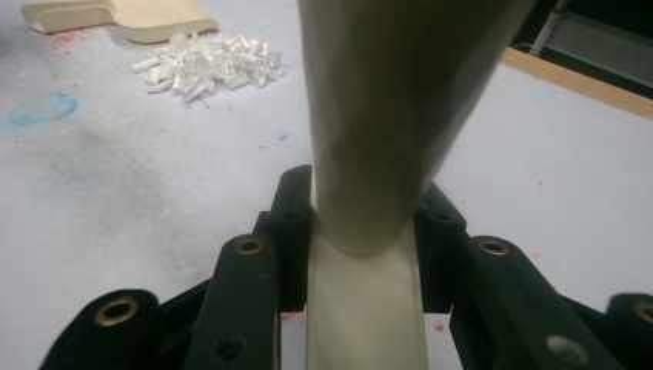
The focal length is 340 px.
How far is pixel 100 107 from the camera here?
29.0 centimetres

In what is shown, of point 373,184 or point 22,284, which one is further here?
point 22,284

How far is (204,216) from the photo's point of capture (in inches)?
8.76

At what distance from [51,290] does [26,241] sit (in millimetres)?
43

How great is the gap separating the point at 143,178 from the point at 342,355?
220 mm

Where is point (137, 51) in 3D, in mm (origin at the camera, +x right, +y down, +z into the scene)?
(-201, -142, 355)

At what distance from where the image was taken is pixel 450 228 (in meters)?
0.079

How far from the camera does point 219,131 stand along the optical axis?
27.9cm

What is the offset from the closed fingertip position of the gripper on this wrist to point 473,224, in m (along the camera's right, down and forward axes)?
(0.095, 0.021, 0.122)

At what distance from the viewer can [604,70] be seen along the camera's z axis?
1.385m

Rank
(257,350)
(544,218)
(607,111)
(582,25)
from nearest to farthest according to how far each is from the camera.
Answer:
(257,350), (544,218), (607,111), (582,25)

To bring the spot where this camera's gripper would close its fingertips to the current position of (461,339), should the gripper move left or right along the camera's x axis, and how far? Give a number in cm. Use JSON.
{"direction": "right", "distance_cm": 2.1}

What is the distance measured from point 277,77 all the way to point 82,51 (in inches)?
8.21

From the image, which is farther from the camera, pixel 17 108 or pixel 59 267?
pixel 17 108

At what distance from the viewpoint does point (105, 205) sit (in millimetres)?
222

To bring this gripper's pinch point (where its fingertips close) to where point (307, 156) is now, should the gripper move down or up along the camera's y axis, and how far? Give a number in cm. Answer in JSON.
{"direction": "up", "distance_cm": 2.9}

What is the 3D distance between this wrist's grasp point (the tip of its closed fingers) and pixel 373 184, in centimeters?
4.3

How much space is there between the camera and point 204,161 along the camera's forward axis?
0.256m

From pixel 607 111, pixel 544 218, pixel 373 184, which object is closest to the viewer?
pixel 373 184

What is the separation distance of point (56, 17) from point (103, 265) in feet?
1.075

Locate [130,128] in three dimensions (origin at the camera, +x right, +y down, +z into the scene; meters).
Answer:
(-0.161, -0.046, 0.274)

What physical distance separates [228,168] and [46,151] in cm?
13.9

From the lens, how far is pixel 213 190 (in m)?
0.238

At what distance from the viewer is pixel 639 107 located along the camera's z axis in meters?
0.382

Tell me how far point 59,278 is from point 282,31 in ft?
1.112

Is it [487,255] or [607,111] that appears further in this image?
[607,111]

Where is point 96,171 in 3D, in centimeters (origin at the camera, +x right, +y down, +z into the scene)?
(-16.6, -0.9, 24.1)
